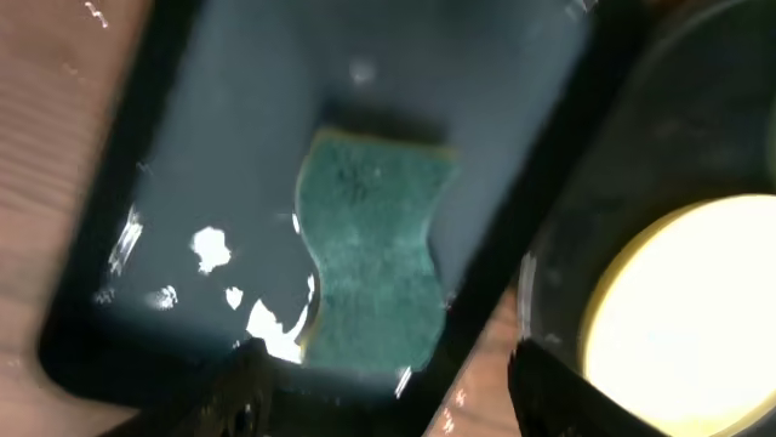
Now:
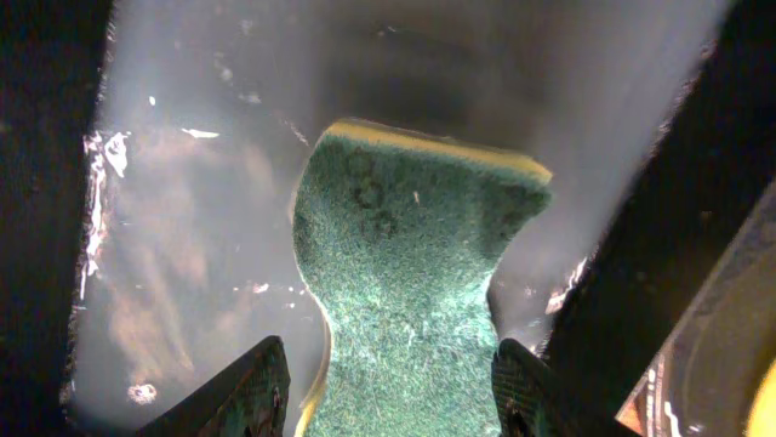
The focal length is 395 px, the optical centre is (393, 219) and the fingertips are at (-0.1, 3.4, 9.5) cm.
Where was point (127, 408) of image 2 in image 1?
[149, 308]
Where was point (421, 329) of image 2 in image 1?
[385, 260]
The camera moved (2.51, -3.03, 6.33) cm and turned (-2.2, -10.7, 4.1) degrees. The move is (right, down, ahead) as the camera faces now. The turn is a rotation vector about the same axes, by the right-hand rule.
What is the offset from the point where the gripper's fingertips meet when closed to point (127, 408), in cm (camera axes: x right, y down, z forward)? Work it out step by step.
In image 1: (149, 308)
Lens distortion: small
With the camera's turn undone = (149, 308) rotated by (2.2, 10.7, -4.1) degrees = (248, 298)
Parallax in x = 248 - 127 = 121 px
Pixels from centre = 248 - 393 = -145 px
Depth = (focal length * move right - pixels from centre * move ahead) / parallax = (395 * 2.51 - (-145) * 6.33) / 121 = (991.45 - (-917.85)) / 121 = 1909.3 / 121 = 15.8 cm
Right of the camera: about -10.8 cm
Down from the camera: about 7.6 cm
Offset = (right, down, depth) - fingertips = (-10.8, 7.6, 15.8) - (-0.1, 3.4, 9.5) = (-10.7, 4.2, 6.3) cm
Between the fingers? no
